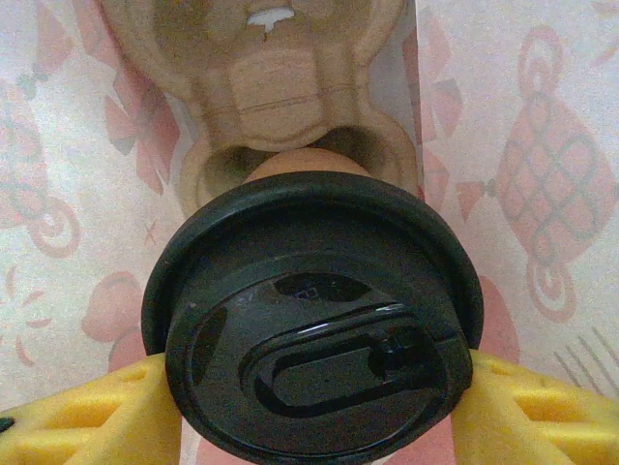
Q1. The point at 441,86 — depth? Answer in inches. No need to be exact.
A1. 5in

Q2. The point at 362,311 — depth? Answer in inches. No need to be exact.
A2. 3in

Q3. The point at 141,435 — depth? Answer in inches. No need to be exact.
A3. 3in

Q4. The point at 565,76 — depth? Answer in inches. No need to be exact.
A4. 3in

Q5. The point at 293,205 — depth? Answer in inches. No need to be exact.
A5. 3in

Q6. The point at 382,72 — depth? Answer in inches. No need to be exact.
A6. 7in

